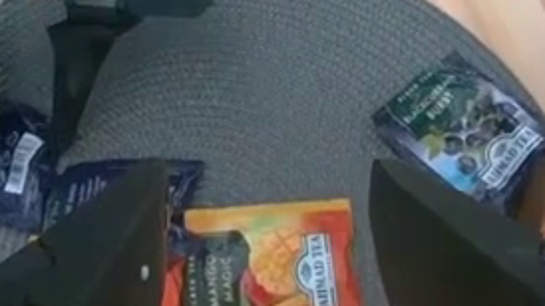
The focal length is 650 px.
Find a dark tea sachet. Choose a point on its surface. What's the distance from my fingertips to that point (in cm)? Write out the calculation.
Where the fingertips would meet: pixel (278, 185), depth ≈ 10.9 cm
Dark tea sachet: pixel (456, 128), depth ≈ 30.6 cm
Forward = object depth - fingertip depth = 30.6 - 10.9 = 19.7 cm
Right of the fingertips ≈ 10.4 cm
Down from the fingertips ≈ 0.7 cm
Total distance = √(forward² + right² + down²) = √(19.7² + 10.4² + 0.7²) = 22.3 cm
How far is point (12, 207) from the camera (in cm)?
31.5
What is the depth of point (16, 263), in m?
0.07
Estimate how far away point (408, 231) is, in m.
0.09
